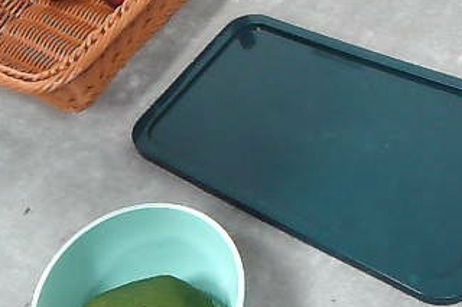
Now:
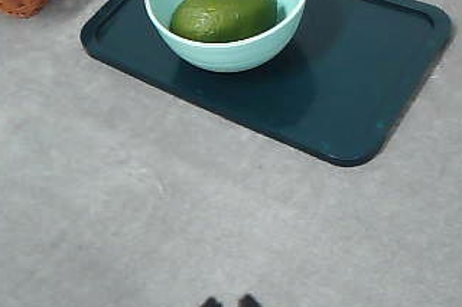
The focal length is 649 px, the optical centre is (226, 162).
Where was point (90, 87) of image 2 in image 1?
[141, 194]
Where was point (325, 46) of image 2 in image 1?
[408, 150]
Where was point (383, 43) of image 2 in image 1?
out of view
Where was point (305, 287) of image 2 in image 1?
out of view
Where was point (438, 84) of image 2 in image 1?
out of view
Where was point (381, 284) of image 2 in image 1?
out of view
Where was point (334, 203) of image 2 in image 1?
out of view
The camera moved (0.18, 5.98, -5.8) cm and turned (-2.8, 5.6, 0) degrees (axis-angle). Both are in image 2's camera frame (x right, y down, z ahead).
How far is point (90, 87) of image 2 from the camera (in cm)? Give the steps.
In image 1: (141, 194)
Lens distortion: small
Corrected for the turn = (141, 194) rotated by (2.8, -5.6, 0) degrees = (76, 163)
Shift in y = 163 - 87 = 76 px
Pixels from centre = 163 - 162 = 1 px
Depth = (focal length * move down - pixels from centre * move ahead) / shift = (649 * 5.98 - 1 * (-5.8)) / 76 = (3881.02 - (-5.8)) / 76 = 3886.82 / 76 = 51.1 cm
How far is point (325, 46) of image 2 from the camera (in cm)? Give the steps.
In image 1: (408, 150)
Lens distortion: small
Corrected for the turn = (408, 150) rotated by (2.8, -5.6, 0) degrees = (341, 119)
Shift in y = 119 - 46 = 73 px
Pixels from centre = 119 - 162 = -43 px
Depth = (focal length * move down - pixels from centre * move ahead) / shift = (649 * 5.98 - (-43) * (-5.8)) / 73 = (3881.02 - 249.4) / 73 = 3631.62 / 73 = 49.7 cm
